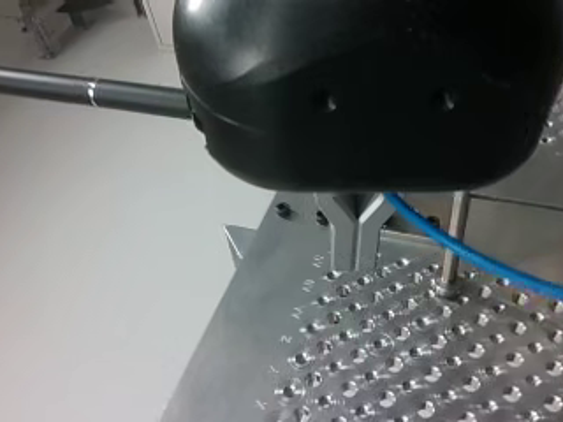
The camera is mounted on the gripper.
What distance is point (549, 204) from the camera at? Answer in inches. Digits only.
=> 13.7
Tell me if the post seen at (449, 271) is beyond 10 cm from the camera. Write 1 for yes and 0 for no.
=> 1
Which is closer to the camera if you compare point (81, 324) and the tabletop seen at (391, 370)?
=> tabletop seen at (391, 370)
